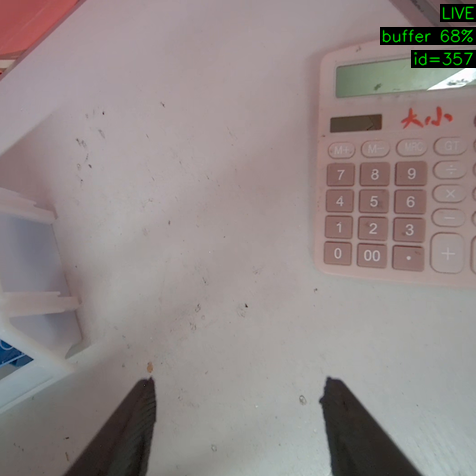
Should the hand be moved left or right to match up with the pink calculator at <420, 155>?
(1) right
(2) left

(1)

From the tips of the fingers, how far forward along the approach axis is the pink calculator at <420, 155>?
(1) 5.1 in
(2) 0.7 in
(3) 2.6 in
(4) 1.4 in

(1)

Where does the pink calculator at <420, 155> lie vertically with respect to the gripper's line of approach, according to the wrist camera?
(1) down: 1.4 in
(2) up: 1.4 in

(2)

